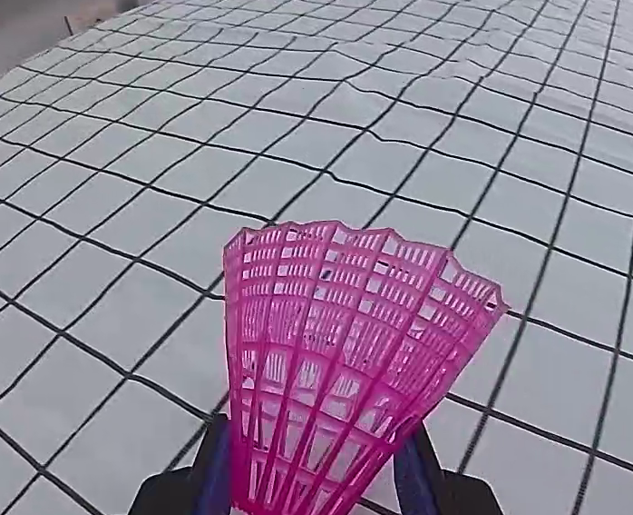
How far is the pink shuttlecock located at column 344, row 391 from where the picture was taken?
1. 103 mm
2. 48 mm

1. 103 mm

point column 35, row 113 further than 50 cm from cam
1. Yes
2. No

2. No

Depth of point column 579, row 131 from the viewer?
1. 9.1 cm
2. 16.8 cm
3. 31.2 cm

3. 31.2 cm

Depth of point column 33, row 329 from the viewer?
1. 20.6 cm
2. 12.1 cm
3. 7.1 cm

1. 20.6 cm

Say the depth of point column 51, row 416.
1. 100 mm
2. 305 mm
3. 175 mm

3. 175 mm

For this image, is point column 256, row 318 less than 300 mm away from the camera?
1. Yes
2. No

1. Yes

